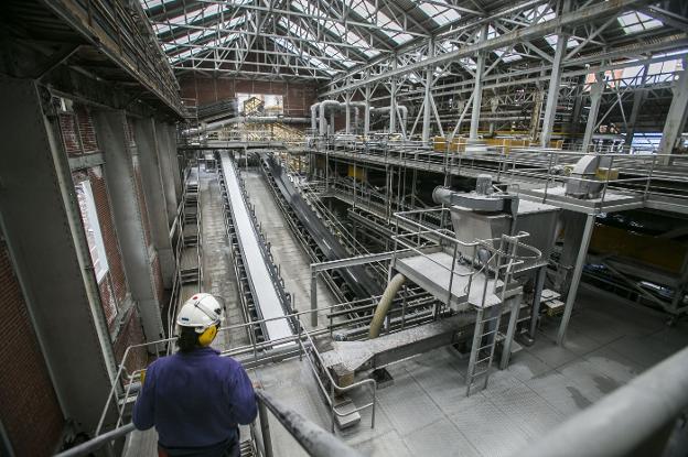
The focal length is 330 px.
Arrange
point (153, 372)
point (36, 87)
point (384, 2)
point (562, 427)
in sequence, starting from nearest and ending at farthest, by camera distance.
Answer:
point (562, 427) < point (153, 372) < point (36, 87) < point (384, 2)

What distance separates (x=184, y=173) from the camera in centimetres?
2225

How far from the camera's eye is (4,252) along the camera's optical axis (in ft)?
12.7

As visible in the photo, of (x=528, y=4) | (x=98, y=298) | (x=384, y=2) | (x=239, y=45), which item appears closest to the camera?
(x=98, y=298)

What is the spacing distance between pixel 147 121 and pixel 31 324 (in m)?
8.66

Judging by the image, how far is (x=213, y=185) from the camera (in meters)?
19.9

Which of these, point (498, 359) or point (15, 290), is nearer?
point (15, 290)

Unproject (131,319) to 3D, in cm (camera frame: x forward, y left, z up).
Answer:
(722, 462, -199)

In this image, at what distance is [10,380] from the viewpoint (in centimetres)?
369

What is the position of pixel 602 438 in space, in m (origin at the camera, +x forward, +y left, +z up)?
(0.56, -0.43, -0.35)

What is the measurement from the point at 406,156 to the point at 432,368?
977cm

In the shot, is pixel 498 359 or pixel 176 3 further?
pixel 176 3

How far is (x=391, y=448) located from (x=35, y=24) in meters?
6.00

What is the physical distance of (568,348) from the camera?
18.7 feet

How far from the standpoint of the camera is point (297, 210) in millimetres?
15336

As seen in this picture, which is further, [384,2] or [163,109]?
[384,2]

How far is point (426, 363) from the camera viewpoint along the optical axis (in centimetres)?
530

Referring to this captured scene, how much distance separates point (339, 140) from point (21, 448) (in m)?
17.8

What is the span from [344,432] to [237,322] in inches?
223

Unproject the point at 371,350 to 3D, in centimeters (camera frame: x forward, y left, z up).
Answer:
(460, -37, -170)

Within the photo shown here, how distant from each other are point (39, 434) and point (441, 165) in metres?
11.1

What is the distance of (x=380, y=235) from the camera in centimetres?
1597

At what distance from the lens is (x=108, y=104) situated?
697 cm
